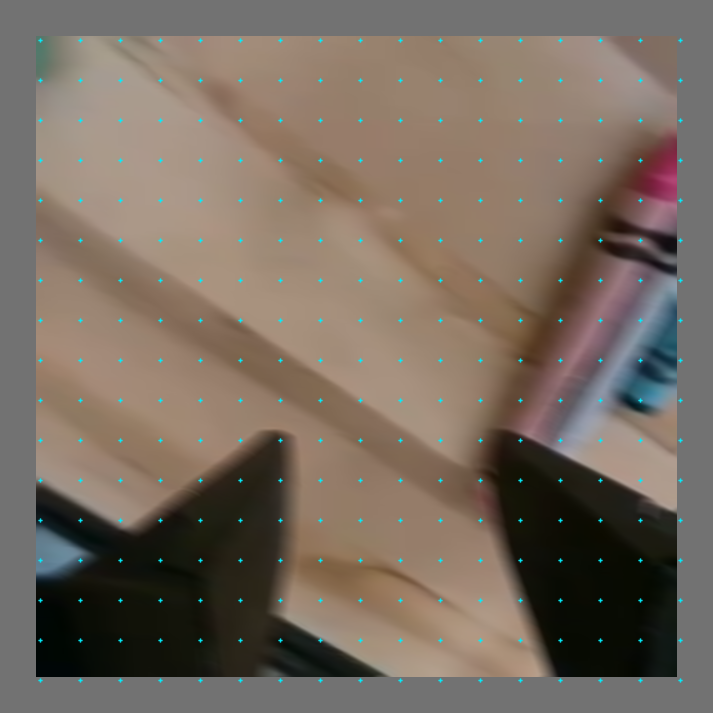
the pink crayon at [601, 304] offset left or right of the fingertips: Right: 40mm
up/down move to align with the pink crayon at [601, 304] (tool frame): Up: 25mm
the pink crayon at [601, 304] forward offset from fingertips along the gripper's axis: 15mm
